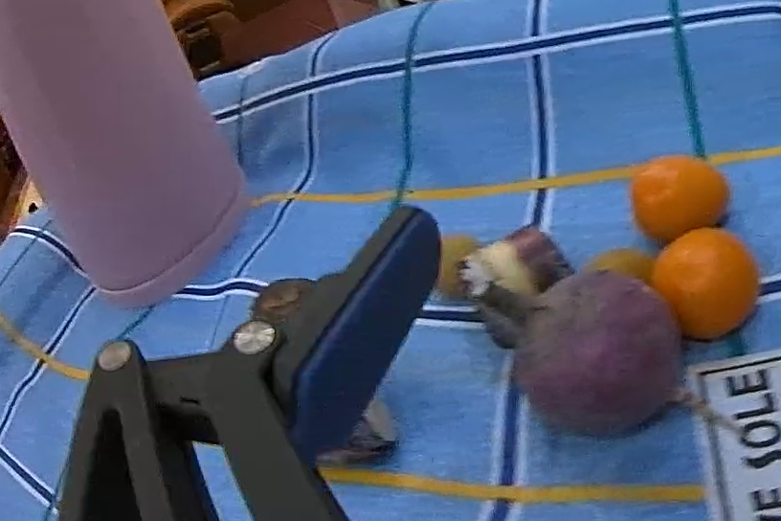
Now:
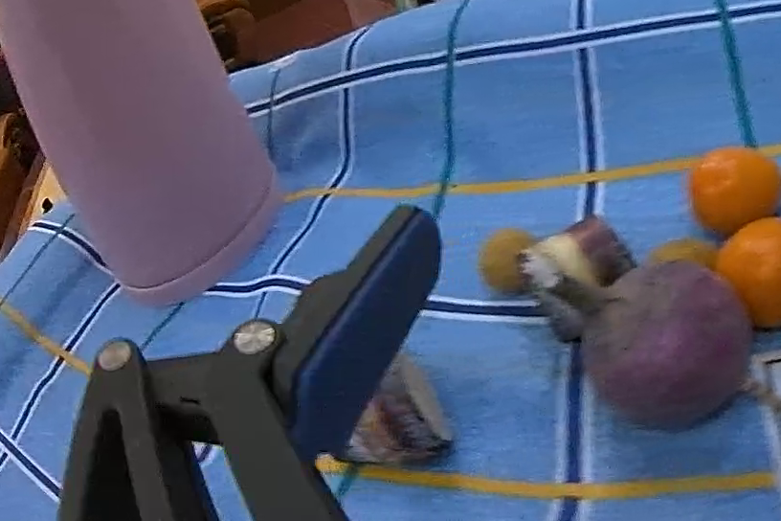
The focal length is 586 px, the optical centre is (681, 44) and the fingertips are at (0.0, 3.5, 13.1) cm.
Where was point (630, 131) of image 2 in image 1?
[582, 138]
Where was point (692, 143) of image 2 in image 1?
[643, 149]
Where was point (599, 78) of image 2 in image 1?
[552, 84]
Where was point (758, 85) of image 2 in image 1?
[710, 92]
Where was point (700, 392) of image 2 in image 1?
[627, 402]
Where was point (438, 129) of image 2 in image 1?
[397, 135]
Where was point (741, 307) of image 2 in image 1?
[671, 318]
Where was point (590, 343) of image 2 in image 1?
[520, 350]
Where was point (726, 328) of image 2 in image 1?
[654, 340]
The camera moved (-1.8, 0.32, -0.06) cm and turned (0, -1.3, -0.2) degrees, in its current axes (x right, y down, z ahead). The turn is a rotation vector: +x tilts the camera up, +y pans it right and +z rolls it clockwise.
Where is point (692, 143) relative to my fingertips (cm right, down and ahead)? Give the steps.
Match in image 1: (643, 149)
Lens distortion: small
Without the rotation = (643, 149) rotated by (0, 1.3, 0.2) degrees = (656, 149)
Disparity in x = 656 - 692 = -36 px
Pixels from centre = 656 - 681 = -25 px
Depth = (focal length * move right - pixels from centre * move ahead) / disparity = (586 * (-1.8) - (-25) * (-0.06)) / (-36) = (-1054.8 - 1.5) / (-36) = -1056.3 / (-36) = 29.3 cm
Right of the camera = (x - centre x) * depth / focal length = (692 - 681) * 29.3 / 586 = 0.6 cm
Down from the camera = (y - centre y) * depth / focal length = (143 - 44) * 29.3 / 586 = 5.0 cm
Offset = (right, down, depth) - fingertips = (0.6, 5.0, 29.3) - (0.0, 3.5, 13.1) = (0.6, 1.5, 16.2) cm
Between the fingers? no
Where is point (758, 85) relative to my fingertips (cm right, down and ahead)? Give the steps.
Match in image 1: (710, 92)
Lens distortion: small
Without the rotation = (710, 92) rotated by (0, 1.3, 0.2) degrees = (723, 92)
Disparity in x = 723 - 758 = -35 px
Pixels from centre = 723 - 681 = 42 px
Depth = (focal length * move right - pixels from centre * move ahead) / disparity = (586 * (-1.8) - 42 * (-0.06)) / (-35) = (-1054.8 - (-2.52)) / (-35) = -1052.28 / (-35) = 30.1 cm
Right of the camera = (x - centre x) * depth / focal length = (758 - 681) * 30.1 / 586 = 4.0 cm
Down from the camera = (y - centre y) * depth / focal length = (85 - 44) * 30.1 / 586 = 2.1 cm
Offset = (right, down, depth) - fingertips = (4.0, 2.1, 30.1) - (0.0, 3.5, 13.1) = (4.0, -1.4, 17.0) cm
Between the fingers? no
